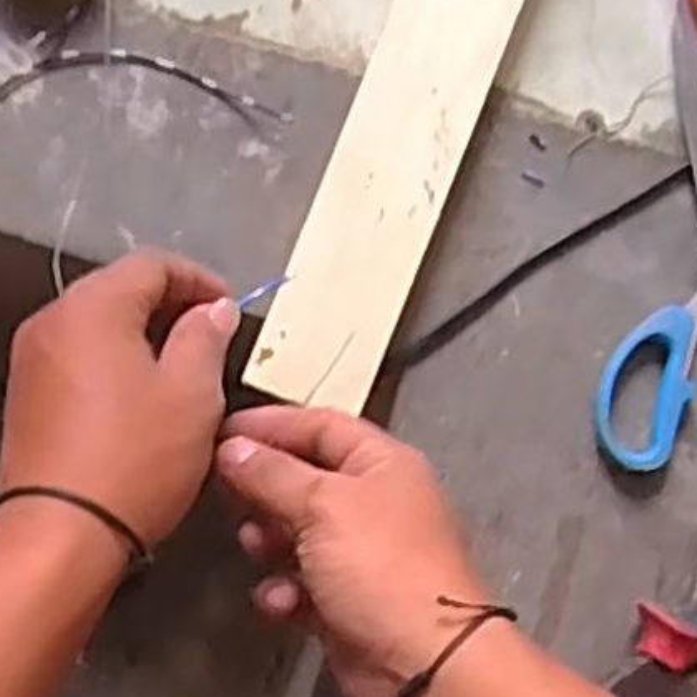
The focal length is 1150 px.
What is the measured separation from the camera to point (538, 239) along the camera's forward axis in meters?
0.496

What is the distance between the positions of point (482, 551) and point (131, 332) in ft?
0.609

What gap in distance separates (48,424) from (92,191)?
16.2 centimetres

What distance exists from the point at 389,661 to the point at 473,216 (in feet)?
0.691

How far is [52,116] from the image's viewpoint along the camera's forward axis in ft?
1.629

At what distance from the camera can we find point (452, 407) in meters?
0.486

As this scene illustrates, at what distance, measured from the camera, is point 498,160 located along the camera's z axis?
1.642 ft

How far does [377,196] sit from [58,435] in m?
0.186

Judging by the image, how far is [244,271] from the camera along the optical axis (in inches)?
19.34

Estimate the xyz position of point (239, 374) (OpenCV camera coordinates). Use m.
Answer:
(-0.044, 0.011, 0.466)

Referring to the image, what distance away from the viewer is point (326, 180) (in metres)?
0.483

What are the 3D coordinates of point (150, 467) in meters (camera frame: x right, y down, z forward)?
(-0.061, 0.036, 0.350)

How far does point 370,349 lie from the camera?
470mm

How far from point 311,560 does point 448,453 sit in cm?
12.3

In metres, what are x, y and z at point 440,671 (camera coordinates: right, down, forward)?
(0.028, 0.099, 0.349)

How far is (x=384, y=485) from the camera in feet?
1.289

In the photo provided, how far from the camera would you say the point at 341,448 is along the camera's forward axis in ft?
1.408

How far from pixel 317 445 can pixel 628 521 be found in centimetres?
14.1
